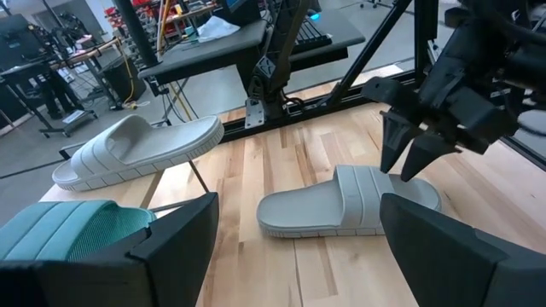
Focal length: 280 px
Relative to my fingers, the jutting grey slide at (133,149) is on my left.
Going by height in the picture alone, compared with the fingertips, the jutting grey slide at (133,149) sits higher.
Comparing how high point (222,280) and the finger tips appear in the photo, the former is lower.
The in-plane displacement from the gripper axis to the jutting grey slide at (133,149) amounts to 214 mm left and 70 mm down.
